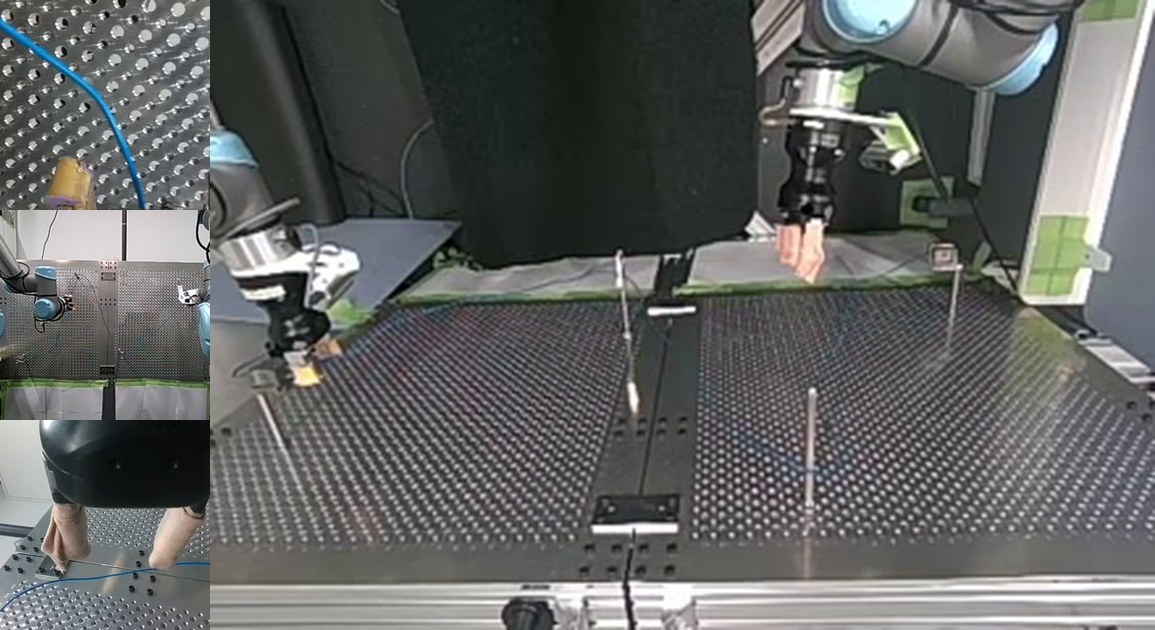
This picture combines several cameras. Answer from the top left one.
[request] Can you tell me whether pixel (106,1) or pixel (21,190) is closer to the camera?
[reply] Pixel (106,1)
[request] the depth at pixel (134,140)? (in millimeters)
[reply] ~274 mm
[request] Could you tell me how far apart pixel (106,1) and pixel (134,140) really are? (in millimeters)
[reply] ~105 mm
